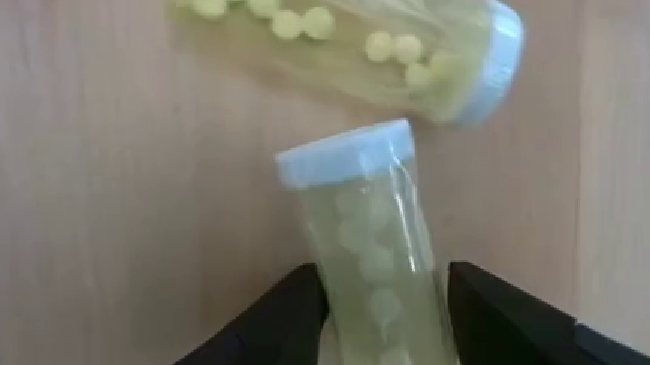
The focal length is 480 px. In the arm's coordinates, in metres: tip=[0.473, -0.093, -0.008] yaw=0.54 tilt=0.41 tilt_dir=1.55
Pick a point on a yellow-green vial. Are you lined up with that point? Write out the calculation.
Yellow-green vial: pixel (374, 280)
Where the gripper would land: (388, 286)
Gap right in the image ≈ -0.008 m
Gap up in the image ≈ 0.004 m
Image right, in the arm's axes = (cos(yaw), sin(yaw)) = (cos(0.54), sin(0.54)) = (0.858, 0.514)
Image up, in the arm's axes = (-sin(yaw), cos(yaw)) = (-0.514, 0.858)
Move = gap right · image right + gap up · image up = -0.008 · (0.858, 0.514) + 0.004 · (-0.514, 0.858) = (-0.009, -0.001) m
Goal = tip + move = (0.473, -0.093) + (-0.009, -0.001) = (0.464, -0.094) m
Distance to move = √((-0.009)² + (-0.001)²) = 0.009 m
Lined up (within 0.02 m)? 0.009 < 0.02, so yes
